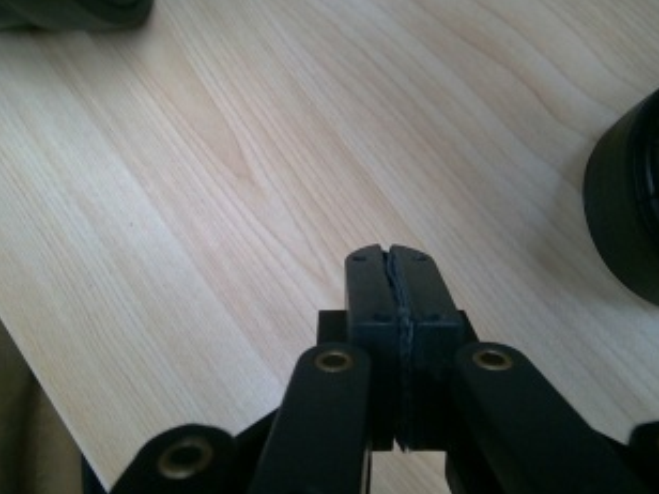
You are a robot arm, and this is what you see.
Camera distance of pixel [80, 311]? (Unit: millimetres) 199 millimetres.
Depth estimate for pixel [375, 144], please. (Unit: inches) 7.2 inches.
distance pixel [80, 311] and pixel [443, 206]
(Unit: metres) 0.156 metres.
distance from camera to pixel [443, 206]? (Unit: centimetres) 17.6 centimetres.
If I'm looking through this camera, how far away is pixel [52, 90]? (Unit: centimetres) 21.4 centimetres.
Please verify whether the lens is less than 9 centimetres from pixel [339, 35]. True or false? False.
